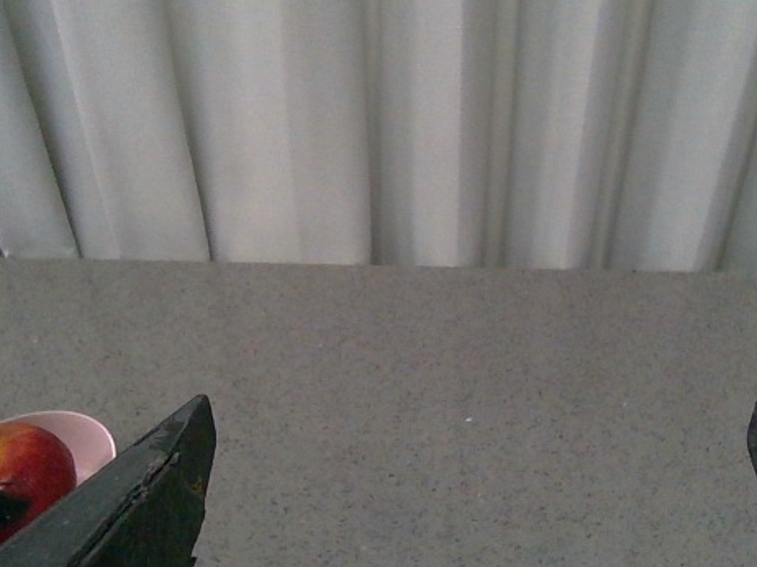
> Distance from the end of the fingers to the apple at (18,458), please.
Roughly 343mm.
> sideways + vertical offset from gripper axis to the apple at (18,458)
223mm left, 195mm down.
